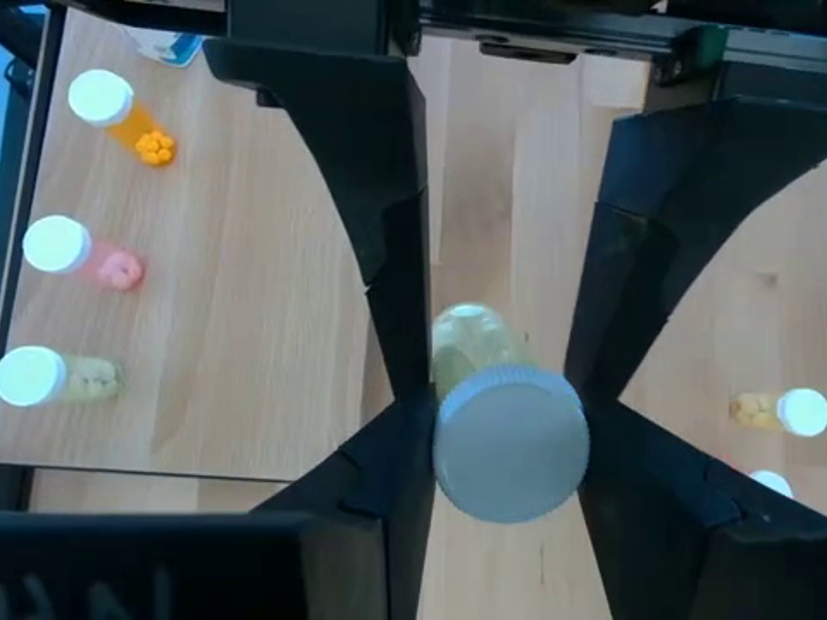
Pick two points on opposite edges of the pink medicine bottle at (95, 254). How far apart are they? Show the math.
Real size ~ 6.3 cm
Edge pixels: (24, 236), (144, 267)
Size in the image = sqrt((144 - 24)**2 + (267 - 236)**2) = 124 px
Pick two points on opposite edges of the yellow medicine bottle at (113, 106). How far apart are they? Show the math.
Real size ~ 6.3 cm
Edge pixels: (74, 79), (175, 149)
Size in the image = sqrt((175 - 74)**2 + (149 - 79)**2) = 123 px
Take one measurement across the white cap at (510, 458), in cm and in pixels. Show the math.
Real size ~ 3.0 cm
Edge pixels: (510, 365), (510, 522)
Size in the image = 522 - 365 = 157 px
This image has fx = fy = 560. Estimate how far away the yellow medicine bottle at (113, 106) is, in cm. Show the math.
Depth = focal length * real size / size in the image = 560 * 6.3 / 123 = 28.7 cm
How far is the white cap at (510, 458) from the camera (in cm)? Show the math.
Depth = focal length * real size / size in the image = 560 * 3.0 / 157 = 10.7 cm
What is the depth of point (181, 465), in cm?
30.2
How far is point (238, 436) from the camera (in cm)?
30.5
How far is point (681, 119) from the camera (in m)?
0.101
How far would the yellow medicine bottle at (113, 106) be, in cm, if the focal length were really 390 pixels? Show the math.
Depth = focal length * real size / size in the image = 390 * 6.3 / 123 = 20.0 cm
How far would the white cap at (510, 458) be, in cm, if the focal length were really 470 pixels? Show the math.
Depth = focal length * real size / size in the image = 470 * 3.0 / 157 = 9.0 cm
